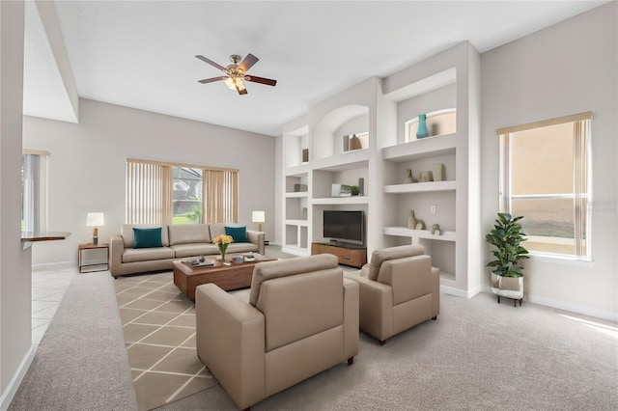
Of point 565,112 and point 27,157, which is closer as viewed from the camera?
point 565,112

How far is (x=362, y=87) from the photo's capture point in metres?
5.06

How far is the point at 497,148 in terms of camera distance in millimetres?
3936

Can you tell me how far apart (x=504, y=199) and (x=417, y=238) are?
4.23 ft

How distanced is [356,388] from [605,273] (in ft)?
10.7

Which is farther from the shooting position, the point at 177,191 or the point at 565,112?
the point at 177,191

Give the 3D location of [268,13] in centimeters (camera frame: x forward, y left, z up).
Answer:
(321, 46, 221)

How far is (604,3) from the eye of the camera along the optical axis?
3090mm

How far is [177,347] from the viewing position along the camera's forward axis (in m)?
2.39

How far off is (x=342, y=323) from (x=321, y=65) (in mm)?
3884

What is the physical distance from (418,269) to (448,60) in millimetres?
3105

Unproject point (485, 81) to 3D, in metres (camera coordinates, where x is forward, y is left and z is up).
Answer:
(4.07, -2.56, 1.80)

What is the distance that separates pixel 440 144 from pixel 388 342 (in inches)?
115

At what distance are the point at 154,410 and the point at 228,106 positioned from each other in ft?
18.4

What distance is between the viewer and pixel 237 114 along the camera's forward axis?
659 centimetres

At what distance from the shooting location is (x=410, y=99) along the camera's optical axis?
4.97 meters

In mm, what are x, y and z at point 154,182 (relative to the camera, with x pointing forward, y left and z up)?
(6434, 3537, 521)

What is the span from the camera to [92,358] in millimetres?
2238

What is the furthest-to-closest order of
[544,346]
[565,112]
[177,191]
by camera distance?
[177,191]
[565,112]
[544,346]

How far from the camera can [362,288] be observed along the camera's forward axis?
2.56 m

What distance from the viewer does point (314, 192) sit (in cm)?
635

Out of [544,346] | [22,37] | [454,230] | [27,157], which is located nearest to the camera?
[22,37]

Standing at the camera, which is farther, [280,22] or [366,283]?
[280,22]
